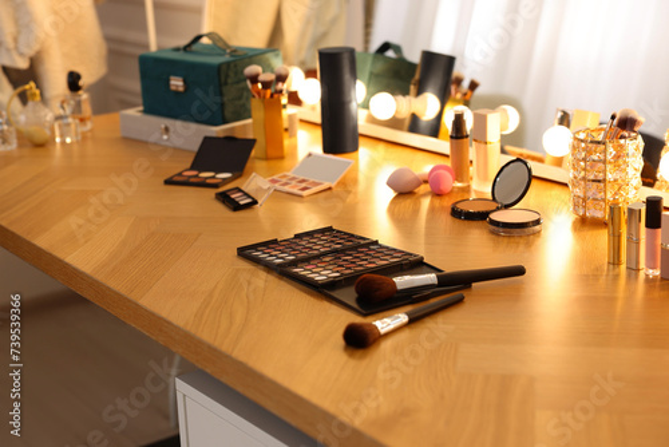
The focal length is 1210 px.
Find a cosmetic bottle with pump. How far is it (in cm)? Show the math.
Location: (486, 147)
Endpoints: (483, 192), (487, 109)
Span in pixels = sqrt((487 - 483)**2 + (192 - 109)**2) = 83 px
Real span ~ 11.9 cm
Distance = focal length * real span / span in pixels = 1210 * 11.9 / 83 = 173.5 cm
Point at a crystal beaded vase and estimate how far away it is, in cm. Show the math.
Location: (604, 171)
Endpoints: (585, 217), (622, 134)
Span in pixels = sqrt((622 - 585)**2 + (217 - 134)**2) = 91 px
Real span ~ 11.8 cm
Distance = focal length * real span / span in pixels = 1210 * 11.8 / 91 = 156.9 cm
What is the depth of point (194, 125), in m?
2.051
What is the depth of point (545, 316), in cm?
134.3
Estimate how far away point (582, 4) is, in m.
1.756
